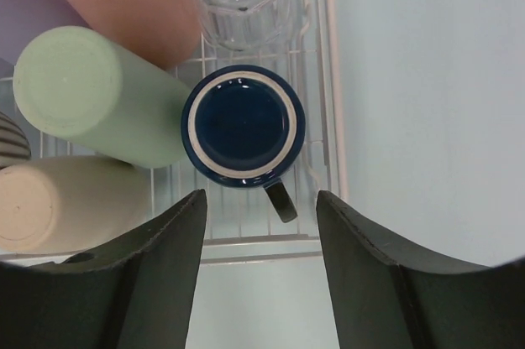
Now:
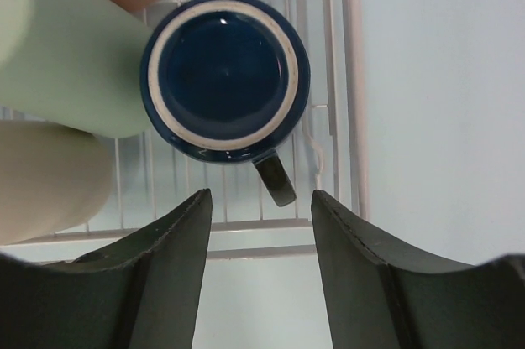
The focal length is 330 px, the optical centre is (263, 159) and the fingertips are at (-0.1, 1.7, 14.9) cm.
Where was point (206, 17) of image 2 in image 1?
[230, 82]
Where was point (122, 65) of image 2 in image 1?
[165, 115]
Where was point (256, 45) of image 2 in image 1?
[266, 102]
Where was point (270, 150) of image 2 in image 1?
[276, 177]
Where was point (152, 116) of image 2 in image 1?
[189, 153]
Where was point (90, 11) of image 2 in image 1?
[149, 81]
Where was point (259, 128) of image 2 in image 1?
[268, 162]
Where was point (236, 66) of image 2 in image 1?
[251, 117]
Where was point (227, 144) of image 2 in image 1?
[243, 174]
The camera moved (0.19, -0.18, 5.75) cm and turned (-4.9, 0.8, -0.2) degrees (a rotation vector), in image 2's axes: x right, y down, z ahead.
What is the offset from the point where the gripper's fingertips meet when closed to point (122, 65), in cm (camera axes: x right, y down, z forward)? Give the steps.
Same point in image 1: (165, 115)
Lens distortion: small
Without the rotation = (165, 115) rotated by (4.9, -0.8, 0.2) degrees = (159, 85)
Parallax in x = 159 - 122 = 37 px
Pixels from centre = 159 - 263 = -104 px
Depth = (focal length * move right - pixels from centre * move ahead) / parallax = (330 * 0.19 - (-104) * 5.75) / 37 = (62.7 - (-598)) / 37 = 660.7 / 37 = 17.9 cm
Right of the camera = (x - centre x) * depth / focal length = (122 - 263) * 17.9 / 330 = -7.6 cm
Down from the camera = (y - centre y) * depth / focal length = (65 - 159) * 17.9 / 330 = -5.1 cm
From the fingertips = (right, down, depth) - fingertips = (-7.6, -5.1, 17.9) - (-0.1, 1.7, 14.9) = (-7.5, -6.8, 3.0) cm
Is that point where the fingertips would close? no
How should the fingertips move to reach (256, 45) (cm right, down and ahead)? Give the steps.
Same point in image 1: (266, 102)
Lens distortion: small
Without the rotation = (266, 102) rotated by (4.9, -0.8, 0.2) degrees = (262, 72)
Parallax in y = 72 - 45 = 27 px
Pixels from centre = 72 - 159 = -87 px
Depth = (focal length * move down - pixels from centre * move ahead) / parallax = (330 * (-0.18) - (-87) * 5.75) / 27 = (-59.4 - (-500.25)) / 27 = 440.85 / 27 = 16.3 cm
Right of the camera = (x - centre x) * depth / focal length = (256 - 263) * 16.3 / 330 = -0.3 cm
Down from the camera = (y - centre y) * depth / focal length = (45 - 159) * 16.3 / 330 = -5.6 cm
From the fingertips = (right, down, depth) - fingertips = (-0.3, -5.6, 16.3) - (-0.1, 1.7, 14.9) = (-0.2, -7.3, 1.4) cm
Is that point where the fingertips would close? no
